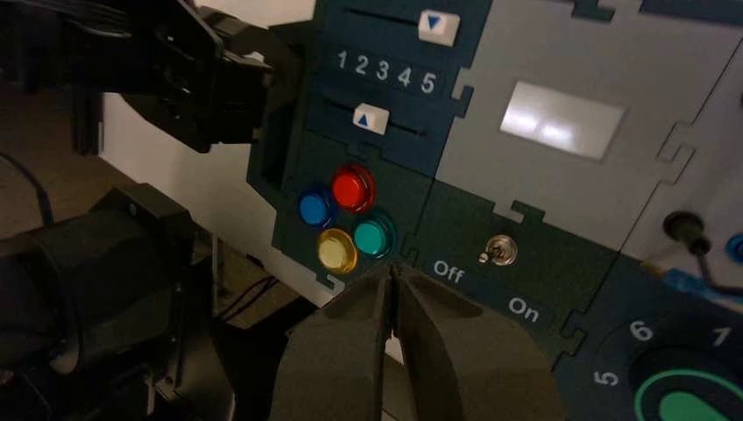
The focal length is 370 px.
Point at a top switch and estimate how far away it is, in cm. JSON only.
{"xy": [501, 250], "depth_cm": 20.3}
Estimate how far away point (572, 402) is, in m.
0.204
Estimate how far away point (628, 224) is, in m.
0.174
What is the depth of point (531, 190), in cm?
19.3
